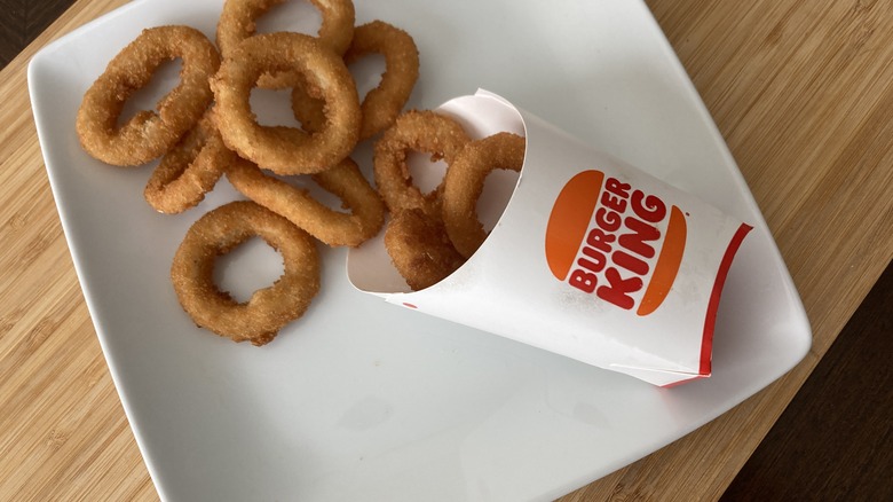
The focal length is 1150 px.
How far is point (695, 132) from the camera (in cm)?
42.8
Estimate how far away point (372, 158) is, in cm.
43.7
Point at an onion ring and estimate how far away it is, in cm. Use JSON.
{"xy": [313, 208], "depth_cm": 41.4}
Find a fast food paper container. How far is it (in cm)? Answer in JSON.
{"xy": [581, 256], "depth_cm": 36.2}
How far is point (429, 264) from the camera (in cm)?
38.7
